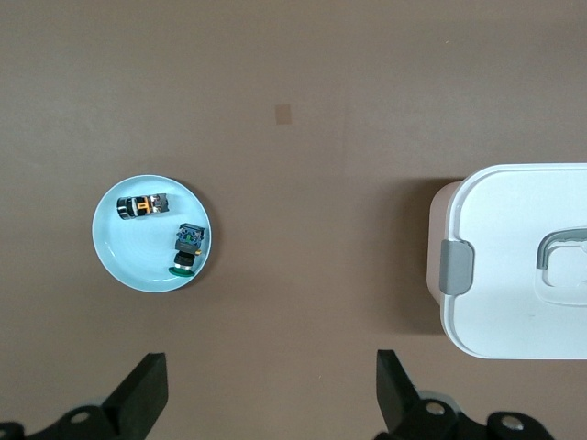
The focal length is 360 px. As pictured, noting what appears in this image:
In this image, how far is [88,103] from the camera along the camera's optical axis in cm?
53.6

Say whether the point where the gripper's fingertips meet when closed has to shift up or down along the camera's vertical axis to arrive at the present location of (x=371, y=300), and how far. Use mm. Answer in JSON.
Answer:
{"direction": "down", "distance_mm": 62}

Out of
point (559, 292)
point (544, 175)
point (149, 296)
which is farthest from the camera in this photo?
point (149, 296)

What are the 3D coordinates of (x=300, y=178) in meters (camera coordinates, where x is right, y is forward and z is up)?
(0.006, 0.550, 0.071)

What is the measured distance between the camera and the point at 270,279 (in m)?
0.573

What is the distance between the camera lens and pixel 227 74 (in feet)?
1.733

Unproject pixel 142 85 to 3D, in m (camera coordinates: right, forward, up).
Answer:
(-0.232, 0.532, 0.209)

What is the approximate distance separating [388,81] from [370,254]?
26.5 cm

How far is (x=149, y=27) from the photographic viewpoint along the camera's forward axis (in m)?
0.519

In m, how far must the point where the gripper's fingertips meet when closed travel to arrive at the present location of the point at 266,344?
0.449

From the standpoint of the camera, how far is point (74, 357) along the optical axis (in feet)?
1.957

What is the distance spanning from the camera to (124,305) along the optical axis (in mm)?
583

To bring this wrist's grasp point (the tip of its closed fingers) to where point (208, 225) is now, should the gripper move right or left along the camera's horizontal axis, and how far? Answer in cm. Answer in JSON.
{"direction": "left", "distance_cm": 12.5}

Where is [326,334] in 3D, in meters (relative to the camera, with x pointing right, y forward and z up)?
(0.050, 0.586, -0.182)

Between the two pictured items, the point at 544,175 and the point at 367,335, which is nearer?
the point at 544,175

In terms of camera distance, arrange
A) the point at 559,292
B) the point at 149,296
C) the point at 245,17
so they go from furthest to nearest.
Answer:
the point at 149,296 > the point at 245,17 > the point at 559,292

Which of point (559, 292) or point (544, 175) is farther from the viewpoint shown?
point (559, 292)

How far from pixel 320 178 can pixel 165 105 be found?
0.852 ft

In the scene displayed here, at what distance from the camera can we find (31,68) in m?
0.529

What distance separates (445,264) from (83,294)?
554mm

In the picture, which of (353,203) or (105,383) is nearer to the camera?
(353,203)

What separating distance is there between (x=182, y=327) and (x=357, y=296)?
0.293 metres

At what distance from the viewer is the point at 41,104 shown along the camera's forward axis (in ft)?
1.762

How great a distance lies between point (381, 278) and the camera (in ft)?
1.875

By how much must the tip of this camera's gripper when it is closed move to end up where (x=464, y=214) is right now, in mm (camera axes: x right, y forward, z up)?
(201, 238, 73)

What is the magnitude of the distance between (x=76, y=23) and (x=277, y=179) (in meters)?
0.373

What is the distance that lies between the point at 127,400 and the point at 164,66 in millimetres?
526
